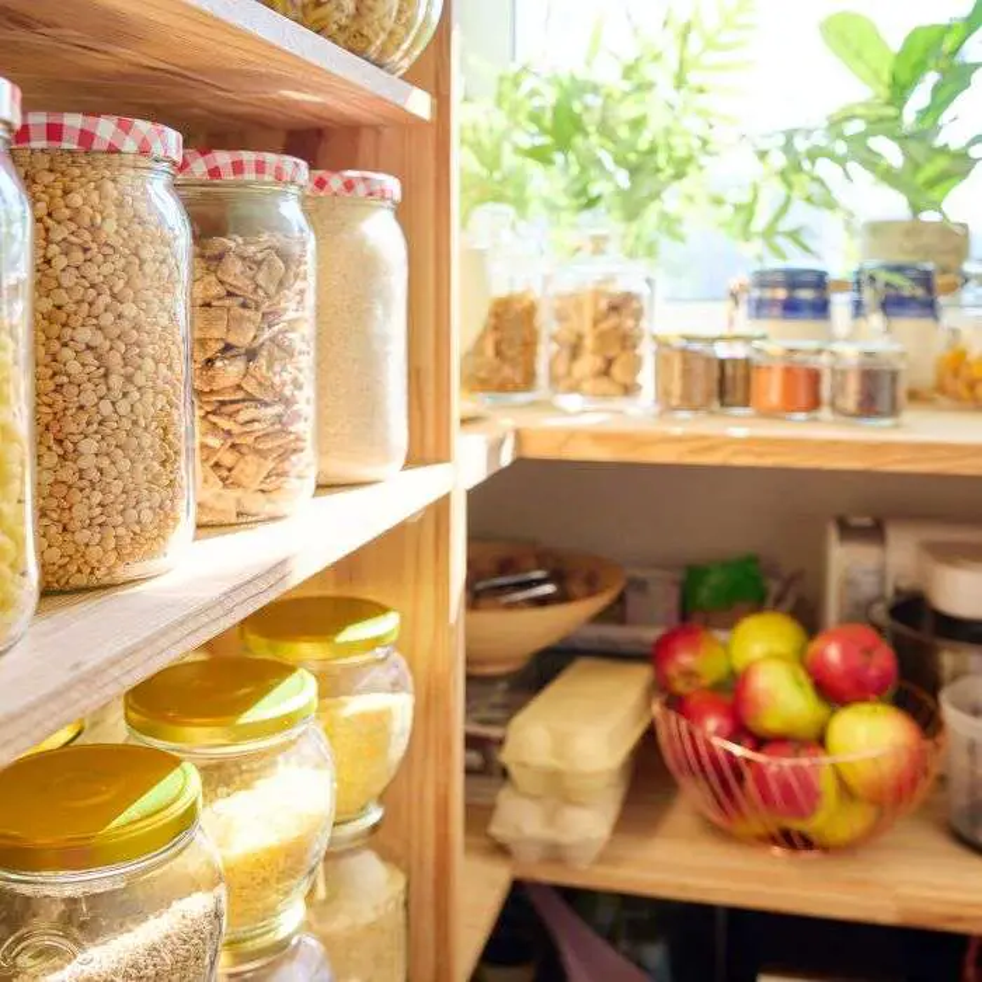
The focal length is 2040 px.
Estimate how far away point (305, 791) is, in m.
1.11
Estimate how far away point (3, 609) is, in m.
0.81
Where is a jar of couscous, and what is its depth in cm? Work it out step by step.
Location: (250, 782)
Edges: (216, 658), (289, 939)
Apparent size = √((289 - 216)² + (939 - 658)²) = 290 px
True size ≈ 15.4 cm
Depth = focal length · true size / apparent size = 2040 · 15.4 / 290 = 108.3 cm
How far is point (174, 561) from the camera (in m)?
0.94
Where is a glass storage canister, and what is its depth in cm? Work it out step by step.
Location: (110, 348)
Edges: (101, 117), (118, 580)
Apparent size = √((118 - 101)² + (580 - 117)²) = 463 px
True size ≈ 20.4 cm
Depth = focal length · true size / apparent size = 2040 · 20.4 / 463 = 89.9 cm
